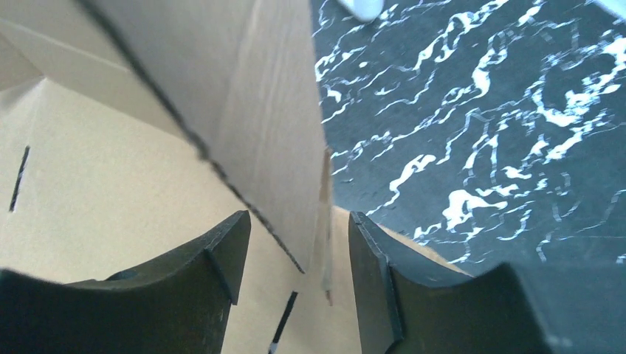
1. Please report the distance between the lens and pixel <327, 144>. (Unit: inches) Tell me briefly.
Roughly 12.2 inches.
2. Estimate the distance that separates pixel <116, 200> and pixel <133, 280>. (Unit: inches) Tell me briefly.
9.6 inches
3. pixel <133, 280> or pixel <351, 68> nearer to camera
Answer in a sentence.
It looks like pixel <133, 280> is nearer.
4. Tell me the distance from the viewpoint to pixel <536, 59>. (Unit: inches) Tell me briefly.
About 13.1 inches.
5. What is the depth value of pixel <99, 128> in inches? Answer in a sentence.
The camera is 11.1 inches from pixel <99, 128>.
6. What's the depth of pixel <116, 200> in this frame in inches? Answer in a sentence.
Pixel <116, 200> sits about 10.8 inches away.
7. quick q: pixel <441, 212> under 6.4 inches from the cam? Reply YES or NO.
NO.
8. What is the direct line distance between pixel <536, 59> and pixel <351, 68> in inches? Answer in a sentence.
The distance is about 7.7 inches.
